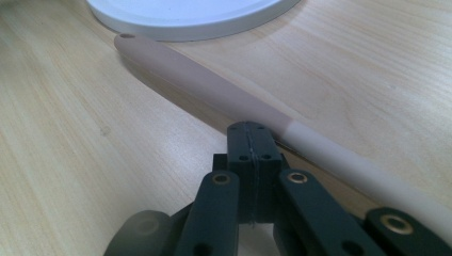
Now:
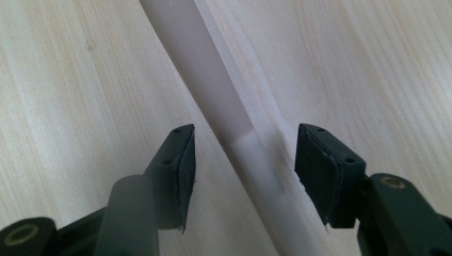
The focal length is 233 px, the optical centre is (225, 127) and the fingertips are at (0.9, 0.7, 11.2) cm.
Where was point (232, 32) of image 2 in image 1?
[226, 75]
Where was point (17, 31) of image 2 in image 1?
[34, 147]
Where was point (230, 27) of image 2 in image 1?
[222, 72]
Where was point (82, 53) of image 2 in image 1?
[98, 141]
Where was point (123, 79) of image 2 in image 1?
[144, 147]
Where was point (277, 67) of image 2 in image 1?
[277, 83]
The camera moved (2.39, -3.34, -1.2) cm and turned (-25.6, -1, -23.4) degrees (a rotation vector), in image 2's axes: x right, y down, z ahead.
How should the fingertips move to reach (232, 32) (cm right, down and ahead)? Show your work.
Match in image 1: (226, 75)
Lens distortion: small
Corrected for the turn = (226, 75) rotated by (25.6, 1, 23.4) degrees = (281, -45)
Disparity in y = -45 − 32 = -77 px
Pixels from centre = -45 − 127 = -172 px
Depth = (focal length × move down − pixels from centre × move ahead) ÷ disparity = (233 × (-3.34) − (-172) × (-1.2)) ÷ (-77) = (-778.22 − 206.4) ÷ (-77) = -984.62 ÷ (-77) = 12.8 cm
Right of the camera = (x − centre x) × depth ÷ focal length = (232 − 225) × 12.8 ÷ 233 = 0.4 cm
Down from the camera = (y − centre y) × depth ÷ focal length = (32 − 127) × 12.8 ÷ 233 = -5.2 cm
Offset = (right, down, depth) − fingertips = (0.4, -5.2, 12.8) − (0.9, 0.7, 11.2) = (-0.5, -5.9, 1.6) cm
Would the fingertips close on that exact spot? no
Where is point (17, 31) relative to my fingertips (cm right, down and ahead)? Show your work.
Match in image 1: (34, 147)
Lens distortion: small
Corrected for the turn = (34, 147) rotated by (25.6, 1, 23.4) degrees = (45, -49)
Disparity in y = -49 − 31 = -80 px
Pixels from centre = -49 − 127 = -176 px
Depth = (focal length × move down − pixels from centre × move ahead) ÷ disparity = (233 × (-3.34) − (-176) × (-1.2)) ÷ (-80) = (-778.22 − 211.2) ÷ (-80) = -989.42 ÷ (-80) = 12.4 cm
Right of the camera ≈ -11.2 cm
Down from the camera ≈ -5.2 cm
Offset = (right, down, depth) − fingertips = (-11.2, -5.2, 12.4) − (0.9, 0.7, 11.2) = (-12.1, -5.9, 1.2) cm
Would the fingertips close on that exact spot? no
